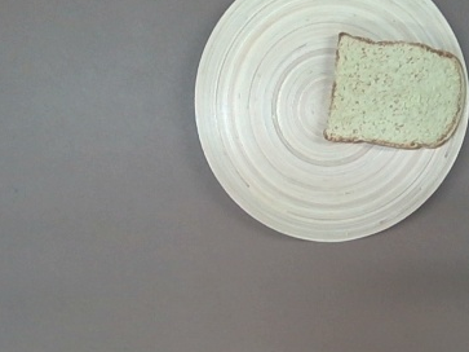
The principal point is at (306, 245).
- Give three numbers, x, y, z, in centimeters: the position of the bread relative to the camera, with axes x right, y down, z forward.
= (9.6, -16.5, 54.2)
